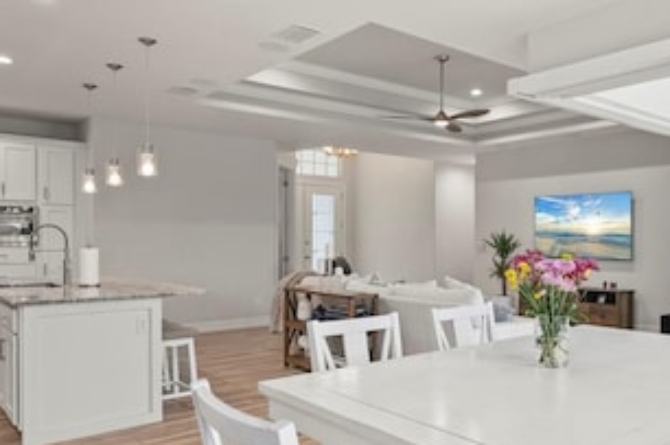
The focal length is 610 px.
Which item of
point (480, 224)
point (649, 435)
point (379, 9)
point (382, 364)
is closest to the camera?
point (649, 435)

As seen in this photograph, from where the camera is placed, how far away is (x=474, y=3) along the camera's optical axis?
3.53 meters

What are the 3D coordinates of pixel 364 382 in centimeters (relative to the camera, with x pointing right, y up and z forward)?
(9, -44, 170)

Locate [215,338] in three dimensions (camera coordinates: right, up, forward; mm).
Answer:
(-1333, -1388, 7637)

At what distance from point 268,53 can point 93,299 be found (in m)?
2.13

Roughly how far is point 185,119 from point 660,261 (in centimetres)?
586

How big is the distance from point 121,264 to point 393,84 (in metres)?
3.87

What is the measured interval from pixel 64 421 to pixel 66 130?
16.5 ft

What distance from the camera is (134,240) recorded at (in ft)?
26.1

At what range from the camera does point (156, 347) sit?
4.36m

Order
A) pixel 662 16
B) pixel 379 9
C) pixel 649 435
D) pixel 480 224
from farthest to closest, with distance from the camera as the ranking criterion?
pixel 480 224 → pixel 379 9 → pixel 662 16 → pixel 649 435

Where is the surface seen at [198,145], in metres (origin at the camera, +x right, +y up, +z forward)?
(-1.66, 0.97, 8.37)

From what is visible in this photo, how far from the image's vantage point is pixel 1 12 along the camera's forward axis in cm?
434

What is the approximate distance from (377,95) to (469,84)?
1104 mm

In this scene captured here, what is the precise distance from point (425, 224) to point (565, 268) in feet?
29.9

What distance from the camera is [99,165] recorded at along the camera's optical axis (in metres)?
7.74

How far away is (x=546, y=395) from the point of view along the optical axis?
4.84 ft

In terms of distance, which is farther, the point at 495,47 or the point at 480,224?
the point at 480,224

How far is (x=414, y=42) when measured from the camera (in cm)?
543

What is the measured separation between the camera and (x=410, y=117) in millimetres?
7387

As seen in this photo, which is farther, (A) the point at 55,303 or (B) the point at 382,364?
(A) the point at 55,303

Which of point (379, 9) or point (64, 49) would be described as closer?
point (379, 9)

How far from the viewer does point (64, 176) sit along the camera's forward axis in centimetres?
774
